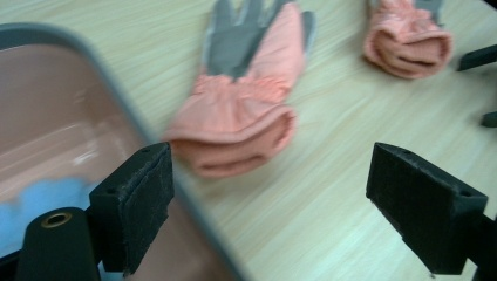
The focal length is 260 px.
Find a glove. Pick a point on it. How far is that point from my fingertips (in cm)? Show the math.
Where the fingertips would meet: at (270, 157), depth ≈ 11.4 cm
Glove: at (408, 45), depth ≈ 26.4 cm
Forward = object depth - fingertip depth = 26.4 - 11.4 = 15.0 cm
Right of the fingertips ≈ 15.7 cm
Down from the fingertips ≈ -10.8 cm
Straight-line distance = sqrt(forward^2 + right^2 + down^2) = sqrt(15.0^2 + 15.7^2 + (-10.8)^2) = 24.3 cm
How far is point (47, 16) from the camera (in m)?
0.251
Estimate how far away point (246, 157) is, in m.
0.179
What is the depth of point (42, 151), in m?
0.190
